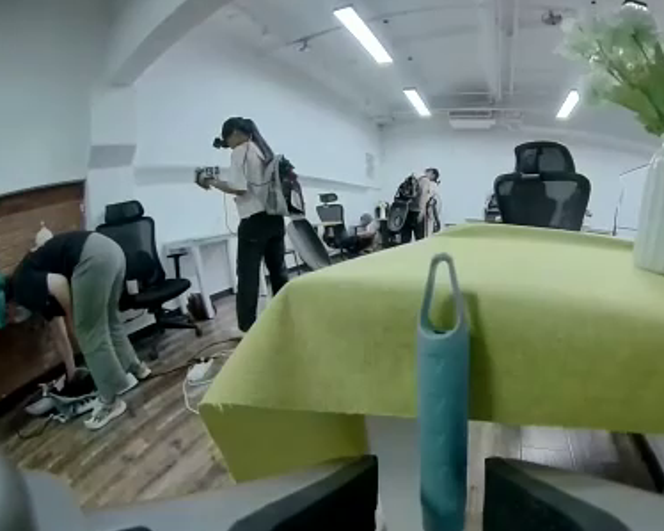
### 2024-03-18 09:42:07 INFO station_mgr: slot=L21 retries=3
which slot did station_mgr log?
It logged slot L21.

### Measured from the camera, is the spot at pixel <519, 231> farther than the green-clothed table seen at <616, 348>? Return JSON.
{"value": true}

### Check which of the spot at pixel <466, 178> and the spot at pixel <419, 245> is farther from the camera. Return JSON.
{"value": "spot at pixel <466, 178>"}

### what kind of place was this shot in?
It's an office-like room with white walls and a wood-look floor.

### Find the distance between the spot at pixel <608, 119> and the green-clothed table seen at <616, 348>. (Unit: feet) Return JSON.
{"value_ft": 21.8}

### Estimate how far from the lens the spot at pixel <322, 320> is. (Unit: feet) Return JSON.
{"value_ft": 0.4}

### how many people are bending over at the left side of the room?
Just one person is bending over there.

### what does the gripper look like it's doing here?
handling a teal looped object

